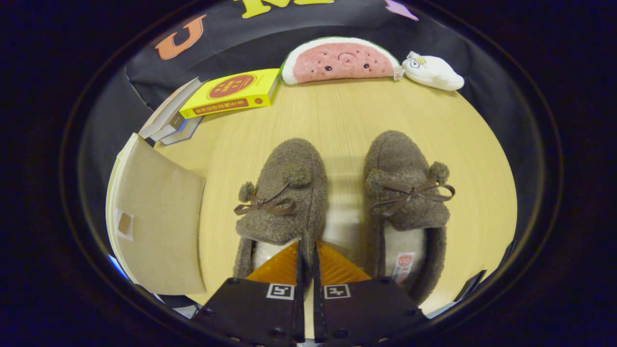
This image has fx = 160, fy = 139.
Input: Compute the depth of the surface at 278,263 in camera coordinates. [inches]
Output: 3.8in.
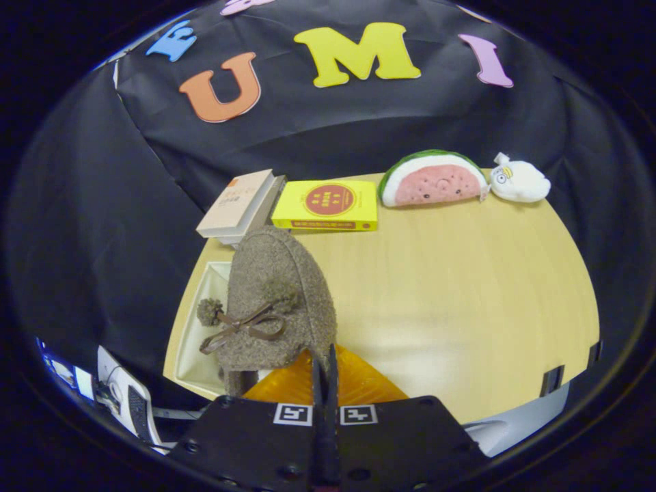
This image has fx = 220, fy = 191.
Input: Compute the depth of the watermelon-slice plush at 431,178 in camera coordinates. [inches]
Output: 18.9in.
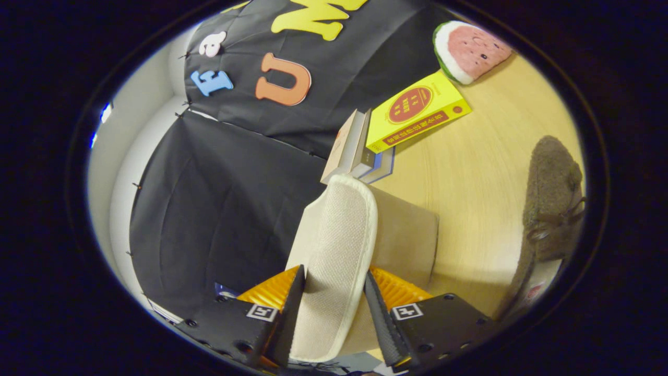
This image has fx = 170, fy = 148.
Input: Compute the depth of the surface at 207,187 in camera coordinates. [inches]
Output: 34.4in.
